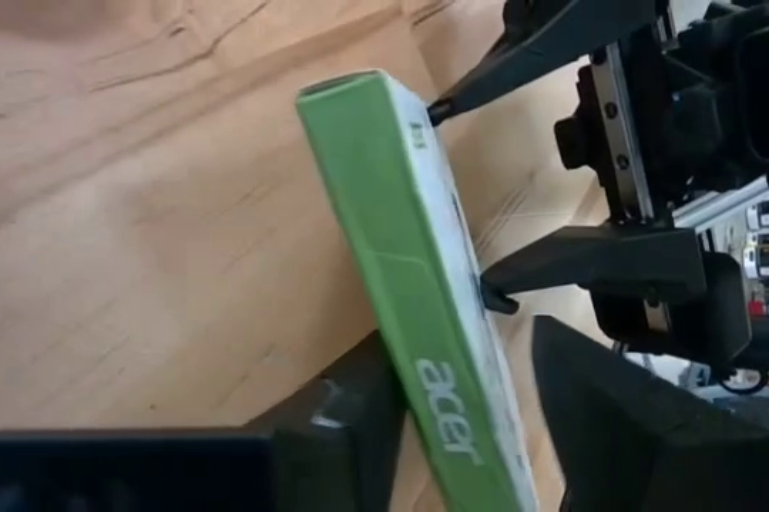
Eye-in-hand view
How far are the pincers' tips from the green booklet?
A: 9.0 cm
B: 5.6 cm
B
